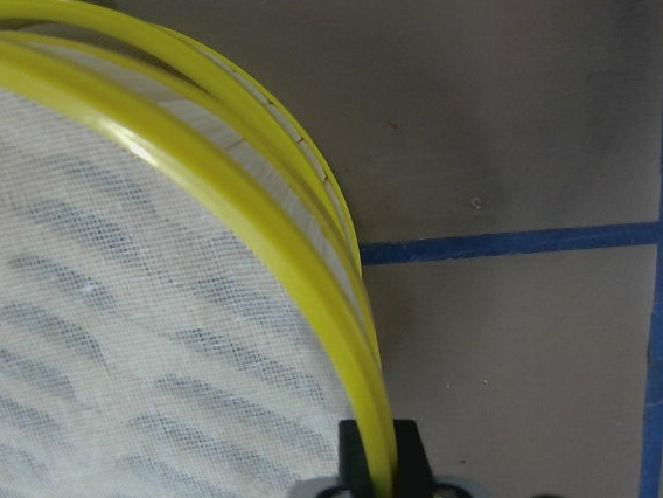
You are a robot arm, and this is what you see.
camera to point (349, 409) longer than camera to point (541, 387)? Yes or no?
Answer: no
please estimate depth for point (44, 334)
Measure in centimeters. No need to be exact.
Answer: 15 cm
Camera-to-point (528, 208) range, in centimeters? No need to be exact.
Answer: 24 cm
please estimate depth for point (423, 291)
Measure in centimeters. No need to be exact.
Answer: 25 cm
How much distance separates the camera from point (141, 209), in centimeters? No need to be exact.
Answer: 14 cm
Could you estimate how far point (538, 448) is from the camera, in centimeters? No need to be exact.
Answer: 26 cm
